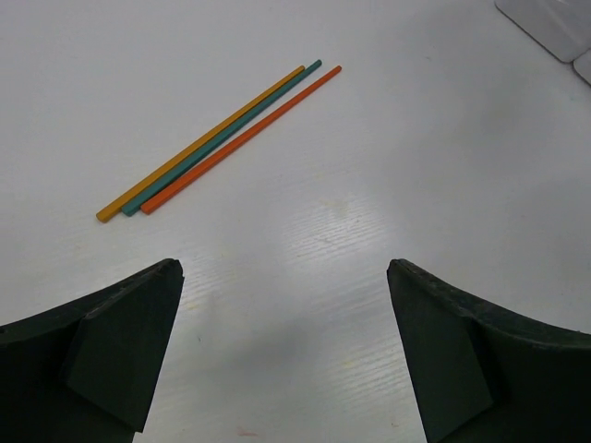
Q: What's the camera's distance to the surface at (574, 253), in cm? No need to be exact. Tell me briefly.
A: Depth: 29 centimeters.
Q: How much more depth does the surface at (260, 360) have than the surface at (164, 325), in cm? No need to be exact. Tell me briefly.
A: Looks like 10 centimeters.
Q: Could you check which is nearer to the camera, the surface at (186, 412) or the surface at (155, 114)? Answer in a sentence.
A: The surface at (186, 412) is nearer the lens.
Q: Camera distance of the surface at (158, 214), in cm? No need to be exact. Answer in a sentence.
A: That's 24 centimeters.
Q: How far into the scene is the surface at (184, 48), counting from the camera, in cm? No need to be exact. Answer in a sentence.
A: The camera is 27 centimeters from the surface at (184, 48).
